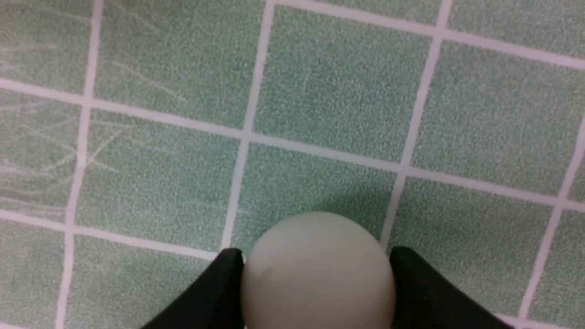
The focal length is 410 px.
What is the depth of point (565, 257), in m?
0.13
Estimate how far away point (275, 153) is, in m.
0.12
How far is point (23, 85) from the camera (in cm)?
12.3
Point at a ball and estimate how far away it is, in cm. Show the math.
Position in the image: (317, 278)
Edges: (243, 270), (391, 270)
Apparent span = 391 − 243 = 148 px
True span ≈ 3.7 cm
Distance from the camera = focal length × true span / apparent span = 410 × 3.7 / 148 = 10.2 cm
